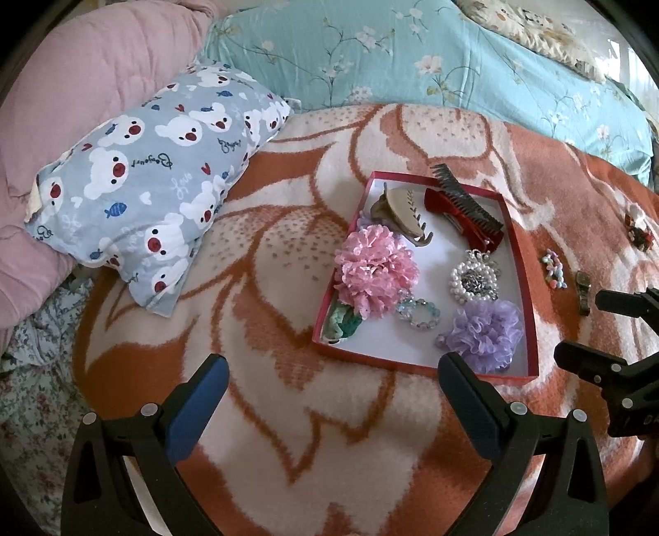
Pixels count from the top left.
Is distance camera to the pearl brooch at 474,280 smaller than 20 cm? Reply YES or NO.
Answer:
NO
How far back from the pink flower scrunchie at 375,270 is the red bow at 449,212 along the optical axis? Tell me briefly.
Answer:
7.3 cm behind.
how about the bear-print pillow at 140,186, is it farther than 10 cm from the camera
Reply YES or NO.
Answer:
YES
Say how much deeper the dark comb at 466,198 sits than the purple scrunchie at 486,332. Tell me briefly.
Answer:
Roughly 12.5 cm farther from the camera.
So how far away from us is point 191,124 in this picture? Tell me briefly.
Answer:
Roughly 29.5 cm from the viewpoint.
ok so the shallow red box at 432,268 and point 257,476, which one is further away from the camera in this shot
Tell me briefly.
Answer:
the shallow red box at 432,268
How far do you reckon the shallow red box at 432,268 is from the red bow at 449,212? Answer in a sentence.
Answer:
I'd say 9.6 cm.
